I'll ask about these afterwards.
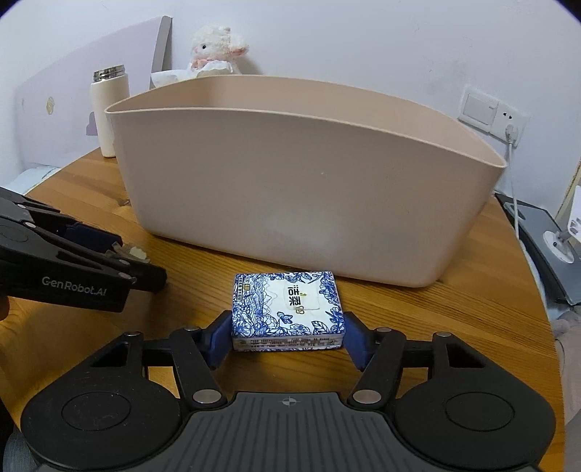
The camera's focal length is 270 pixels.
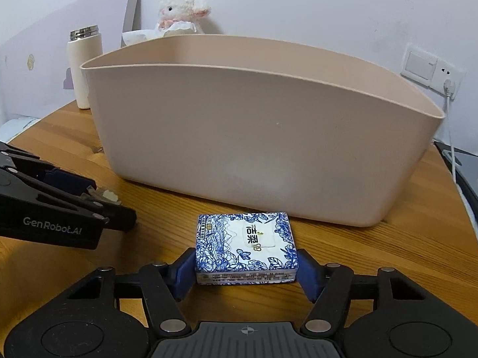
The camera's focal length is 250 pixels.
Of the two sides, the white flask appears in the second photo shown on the left.
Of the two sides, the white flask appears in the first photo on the left.
